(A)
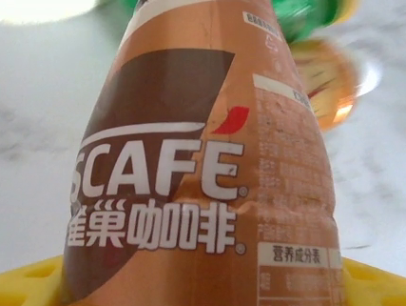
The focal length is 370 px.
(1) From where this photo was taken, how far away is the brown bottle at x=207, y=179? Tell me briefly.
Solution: Approximately 5.9cm.
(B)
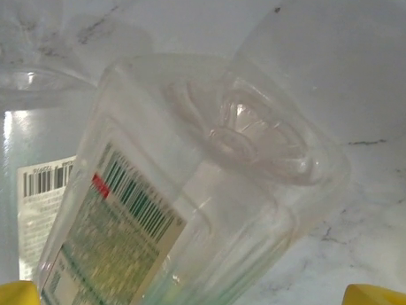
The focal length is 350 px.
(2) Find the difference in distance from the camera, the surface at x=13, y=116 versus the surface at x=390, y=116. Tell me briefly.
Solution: 2.2cm behind.
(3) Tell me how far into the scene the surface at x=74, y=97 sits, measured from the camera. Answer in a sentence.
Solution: The depth is 13.8cm.
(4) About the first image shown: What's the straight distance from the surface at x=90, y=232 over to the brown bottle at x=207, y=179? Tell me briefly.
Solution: About 2.2cm.
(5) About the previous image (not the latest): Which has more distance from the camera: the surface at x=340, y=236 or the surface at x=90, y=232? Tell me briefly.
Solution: The surface at x=340, y=236, I'd say.
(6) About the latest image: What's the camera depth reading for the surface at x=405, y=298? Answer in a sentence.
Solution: The surface at x=405, y=298 sits about 8.1cm away.
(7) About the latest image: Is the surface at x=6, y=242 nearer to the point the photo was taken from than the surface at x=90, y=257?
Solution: no
